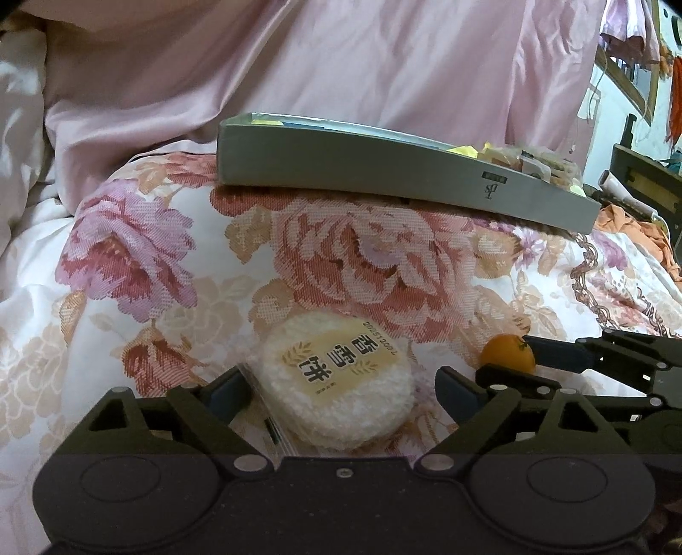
[request] Estimate depth: the round white rice cracker pack located at [338, 379].
[reply] It's 5.1 inches away.
[request] In this picture, how far from the camera is the floral bedspread located at [362, 265]?
[reply] 7.9 inches or so.
[request] the point at [81, 299] or the point at [602, 229] nearer to camera
[reply] That's the point at [81, 299].
[request] Which has more distance from the camera: the point at [161, 108] or the point at [365, 70]?
[reply] The point at [365, 70] is the farther one.
[request] I want to know how far the point at [166, 350] is from the camera.
[reply] It's 5.5 inches away.
[request] Which is closest to the camera between the point at [258, 90] and the point at [306, 150]?
[reply] Closer: the point at [306, 150]
[request] What's the as-the-crow-flies distance from the point at [161, 108] to the round white rice cracker pack located at [338, 379]?
[reply] That's roughly 12.4 inches.
